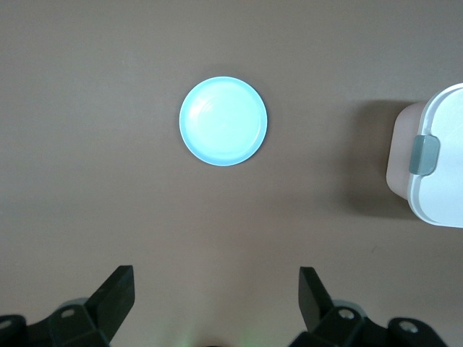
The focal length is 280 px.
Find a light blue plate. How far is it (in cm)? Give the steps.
Position in the image: (222, 111)
Endpoints: (223, 76), (223, 165)
Size in pixels = 165 - 76 = 89 px
Actual size ≈ 18.6 cm
Depth = focal length · actual size / size in pixels = 280 · 18.6 / 89 = 58.5 cm
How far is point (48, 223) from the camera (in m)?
0.660
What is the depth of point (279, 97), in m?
0.595
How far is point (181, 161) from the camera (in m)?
0.626
